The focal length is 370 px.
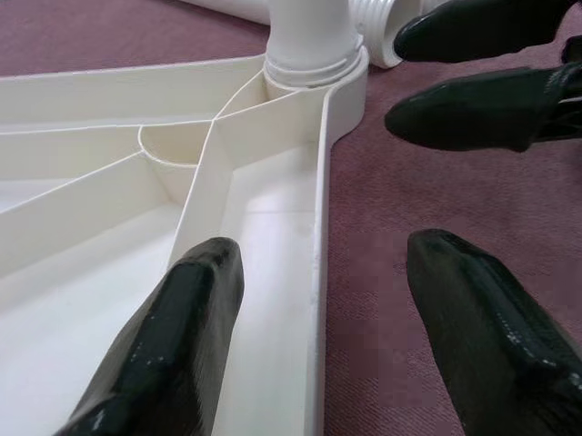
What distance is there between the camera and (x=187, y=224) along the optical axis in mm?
156

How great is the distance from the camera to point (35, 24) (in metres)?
0.409

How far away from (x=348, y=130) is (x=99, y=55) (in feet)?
0.845

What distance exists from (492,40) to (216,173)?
142 mm

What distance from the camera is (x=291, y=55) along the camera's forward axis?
0.186 meters

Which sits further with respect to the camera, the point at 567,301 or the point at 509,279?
the point at 567,301

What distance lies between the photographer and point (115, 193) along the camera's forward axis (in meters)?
0.184

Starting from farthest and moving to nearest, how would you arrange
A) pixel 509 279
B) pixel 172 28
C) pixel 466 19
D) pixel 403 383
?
pixel 172 28, pixel 466 19, pixel 403 383, pixel 509 279

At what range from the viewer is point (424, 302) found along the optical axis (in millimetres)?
88

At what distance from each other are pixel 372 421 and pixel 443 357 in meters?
0.052

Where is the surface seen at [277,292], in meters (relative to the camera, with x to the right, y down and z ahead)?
(-0.007, 0.031, 0.156)

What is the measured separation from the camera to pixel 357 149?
0.202 metres

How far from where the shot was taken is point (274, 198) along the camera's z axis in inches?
7.47

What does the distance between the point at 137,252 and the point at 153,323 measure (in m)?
0.135

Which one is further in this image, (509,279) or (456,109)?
(456,109)

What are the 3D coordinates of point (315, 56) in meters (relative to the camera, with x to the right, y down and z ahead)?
(0.010, -0.081, 0.184)

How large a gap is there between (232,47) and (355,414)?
275 millimetres

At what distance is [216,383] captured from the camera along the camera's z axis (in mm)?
72

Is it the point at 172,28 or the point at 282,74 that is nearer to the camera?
the point at 282,74

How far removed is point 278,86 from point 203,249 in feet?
0.441

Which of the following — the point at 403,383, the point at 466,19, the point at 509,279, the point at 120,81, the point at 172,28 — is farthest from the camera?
the point at 172,28

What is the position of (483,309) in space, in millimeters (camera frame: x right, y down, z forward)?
(33, 16, 65)

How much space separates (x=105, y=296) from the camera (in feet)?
0.564
